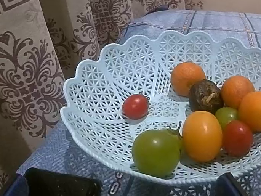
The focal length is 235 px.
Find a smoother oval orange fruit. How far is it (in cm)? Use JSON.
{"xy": [202, 136], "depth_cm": 17.4}
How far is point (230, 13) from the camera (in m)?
0.481
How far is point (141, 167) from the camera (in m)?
0.156
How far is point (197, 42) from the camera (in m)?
0.272
